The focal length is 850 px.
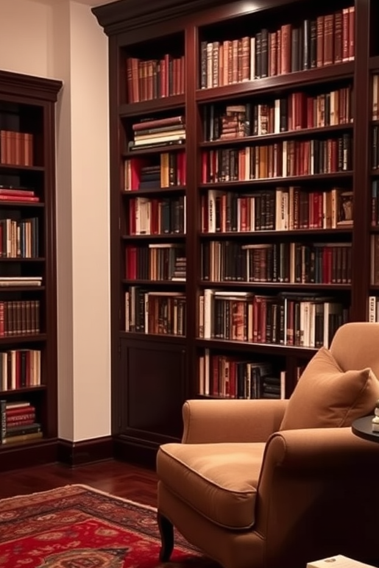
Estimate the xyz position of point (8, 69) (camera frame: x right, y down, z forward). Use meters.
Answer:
(-1.03, -1.22, 4.90)

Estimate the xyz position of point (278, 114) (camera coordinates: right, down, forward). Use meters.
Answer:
(0.45, -0.86, 4.34)

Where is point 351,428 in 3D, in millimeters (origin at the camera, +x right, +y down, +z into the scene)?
(535, 477, 2797)

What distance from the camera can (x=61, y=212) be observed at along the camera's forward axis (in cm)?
505

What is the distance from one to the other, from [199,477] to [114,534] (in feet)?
3.18

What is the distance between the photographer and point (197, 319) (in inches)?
185

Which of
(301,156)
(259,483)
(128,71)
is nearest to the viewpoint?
(259,483)

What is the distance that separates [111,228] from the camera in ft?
16.9

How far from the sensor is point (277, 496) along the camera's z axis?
2.69 meters

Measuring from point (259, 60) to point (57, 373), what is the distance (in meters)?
2.17

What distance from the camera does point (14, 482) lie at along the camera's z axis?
15.1 ft

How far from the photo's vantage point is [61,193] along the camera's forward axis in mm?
5049

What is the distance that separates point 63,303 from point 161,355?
0.68 meters

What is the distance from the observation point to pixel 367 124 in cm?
385

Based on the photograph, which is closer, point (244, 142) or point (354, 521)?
point (354, 521)

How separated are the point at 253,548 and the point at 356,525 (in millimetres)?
385

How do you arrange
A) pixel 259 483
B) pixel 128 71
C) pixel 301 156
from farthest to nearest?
pixel 128 71, pixel 301 156, pixel 259 483

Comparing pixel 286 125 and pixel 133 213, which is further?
pixel 133 213

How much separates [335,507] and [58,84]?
124 inches

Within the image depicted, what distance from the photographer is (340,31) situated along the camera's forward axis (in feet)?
13.1

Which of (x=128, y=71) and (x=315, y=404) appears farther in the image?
(x=128, y=71)

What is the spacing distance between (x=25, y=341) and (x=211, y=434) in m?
1.95

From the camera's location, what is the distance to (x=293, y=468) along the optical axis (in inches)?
105
